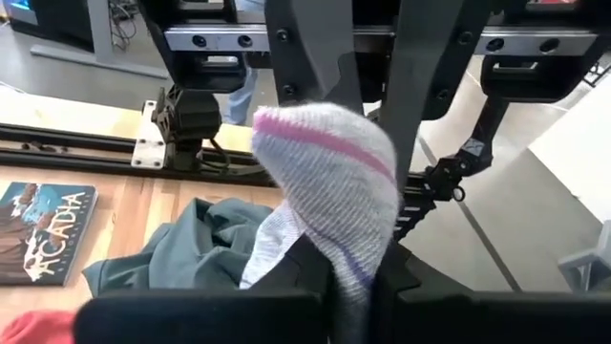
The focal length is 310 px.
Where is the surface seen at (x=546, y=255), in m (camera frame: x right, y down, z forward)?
(1.542, 0.523, 1.971)

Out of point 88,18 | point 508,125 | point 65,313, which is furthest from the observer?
point 508,125

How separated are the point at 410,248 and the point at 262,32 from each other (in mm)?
1664

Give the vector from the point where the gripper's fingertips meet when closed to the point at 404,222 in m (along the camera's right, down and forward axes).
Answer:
(0.237, 0.102, 0.679)

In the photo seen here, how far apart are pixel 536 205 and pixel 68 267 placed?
2856 millimetres

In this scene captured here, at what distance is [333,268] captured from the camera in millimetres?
74

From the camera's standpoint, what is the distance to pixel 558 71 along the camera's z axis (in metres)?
0.137

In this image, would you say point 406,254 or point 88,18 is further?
point 88,18

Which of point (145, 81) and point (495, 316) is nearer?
point (495, 316)

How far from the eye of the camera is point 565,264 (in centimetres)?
120.2

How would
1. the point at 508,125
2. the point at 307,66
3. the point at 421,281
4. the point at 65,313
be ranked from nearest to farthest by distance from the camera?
the point at 421,281
the point at 307,66
the point at 65,313
the point at 508,125

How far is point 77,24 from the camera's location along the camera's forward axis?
5.927 ft

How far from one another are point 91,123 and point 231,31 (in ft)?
1.894

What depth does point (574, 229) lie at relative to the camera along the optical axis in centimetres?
230.0

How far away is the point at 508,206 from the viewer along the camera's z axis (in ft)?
7.269

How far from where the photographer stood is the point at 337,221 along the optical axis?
0.250 feet

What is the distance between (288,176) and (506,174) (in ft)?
9.781

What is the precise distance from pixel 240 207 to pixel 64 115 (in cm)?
40.8

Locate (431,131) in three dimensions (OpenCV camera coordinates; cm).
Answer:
(103.2, -36.0, 257.7)

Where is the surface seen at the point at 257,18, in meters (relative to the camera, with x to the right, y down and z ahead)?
(-0.022, -0.067, 0.132)

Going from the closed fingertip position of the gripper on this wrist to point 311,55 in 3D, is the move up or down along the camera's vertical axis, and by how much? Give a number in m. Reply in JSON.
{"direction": "up", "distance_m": 0.058}

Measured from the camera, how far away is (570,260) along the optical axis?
3.898 feet

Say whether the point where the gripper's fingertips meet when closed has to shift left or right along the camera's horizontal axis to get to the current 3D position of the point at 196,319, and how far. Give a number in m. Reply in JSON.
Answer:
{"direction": "left", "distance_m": 0.023}

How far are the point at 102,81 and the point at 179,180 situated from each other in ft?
5.521

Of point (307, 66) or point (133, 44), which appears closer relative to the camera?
point (307, 66)

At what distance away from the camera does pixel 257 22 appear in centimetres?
13.1

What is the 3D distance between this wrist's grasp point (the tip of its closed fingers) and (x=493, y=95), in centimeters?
10.5
